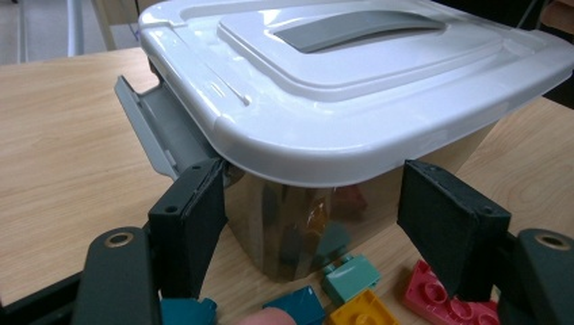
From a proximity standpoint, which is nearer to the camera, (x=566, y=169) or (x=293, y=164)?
(x=293, y=164)

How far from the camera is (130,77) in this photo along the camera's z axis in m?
0.371

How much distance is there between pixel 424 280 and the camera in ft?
0.633

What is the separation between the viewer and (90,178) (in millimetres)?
243

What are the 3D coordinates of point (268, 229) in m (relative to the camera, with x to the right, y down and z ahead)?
(-0.009, 0.034, 0.148)

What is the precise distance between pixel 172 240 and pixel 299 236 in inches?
3.57

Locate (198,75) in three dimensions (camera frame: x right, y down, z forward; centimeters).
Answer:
(-3.4, -3.3, 11.1)

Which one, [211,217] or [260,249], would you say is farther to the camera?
[260,249]

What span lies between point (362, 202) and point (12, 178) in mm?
274

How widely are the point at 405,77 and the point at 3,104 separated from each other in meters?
0.395

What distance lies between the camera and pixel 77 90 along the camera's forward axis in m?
0.341

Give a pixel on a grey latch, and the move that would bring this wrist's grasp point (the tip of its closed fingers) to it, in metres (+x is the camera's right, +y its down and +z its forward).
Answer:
(152, 127), offset (-0.068, -0.023, 0.014)

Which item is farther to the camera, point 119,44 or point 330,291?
point 119,44

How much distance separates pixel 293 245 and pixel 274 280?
0.050 meters

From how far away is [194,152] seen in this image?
0.391 ft

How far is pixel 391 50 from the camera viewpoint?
151mm

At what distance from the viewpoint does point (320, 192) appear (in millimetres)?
119

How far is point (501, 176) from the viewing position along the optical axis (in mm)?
291
